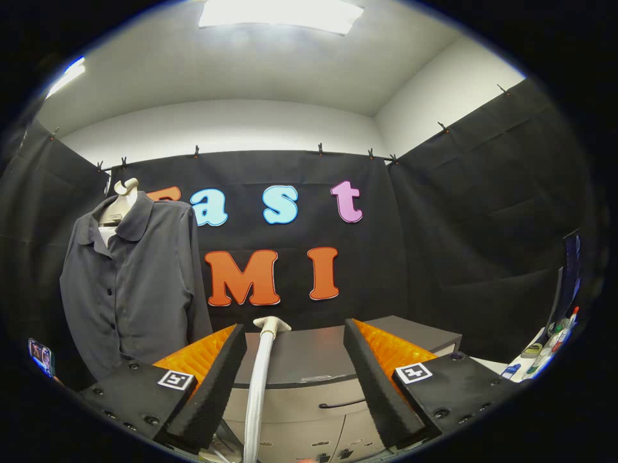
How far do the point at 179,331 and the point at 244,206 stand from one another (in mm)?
904

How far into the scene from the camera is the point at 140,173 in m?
1.030

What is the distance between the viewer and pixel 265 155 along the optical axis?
1.259m

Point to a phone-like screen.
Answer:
(40, 355)

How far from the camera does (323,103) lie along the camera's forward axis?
2.007m

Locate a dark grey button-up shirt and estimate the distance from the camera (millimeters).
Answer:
(132, 283), 323 millimeters

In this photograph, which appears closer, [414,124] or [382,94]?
[414,124]

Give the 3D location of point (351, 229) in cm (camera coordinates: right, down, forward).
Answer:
(24.9, -1.6, 122.9)

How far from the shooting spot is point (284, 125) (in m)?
1.752

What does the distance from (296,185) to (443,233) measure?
940 millimetres

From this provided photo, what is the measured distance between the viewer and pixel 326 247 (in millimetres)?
1163

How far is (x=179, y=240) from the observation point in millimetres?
386

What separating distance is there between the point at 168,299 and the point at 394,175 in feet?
5.160

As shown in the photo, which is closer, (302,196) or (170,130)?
(302,196)

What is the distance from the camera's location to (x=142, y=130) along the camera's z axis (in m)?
1.299

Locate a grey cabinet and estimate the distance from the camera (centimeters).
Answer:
(299, 363), 35.3 centimeters

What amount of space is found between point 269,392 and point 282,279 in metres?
0.815

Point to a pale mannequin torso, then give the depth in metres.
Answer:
[123,200], 0.396 metres

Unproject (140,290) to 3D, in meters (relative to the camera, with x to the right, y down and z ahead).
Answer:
(-0.352, 0.140, 0.323)

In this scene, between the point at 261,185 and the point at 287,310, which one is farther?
the point at 261,185

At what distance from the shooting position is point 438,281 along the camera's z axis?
1065 mm
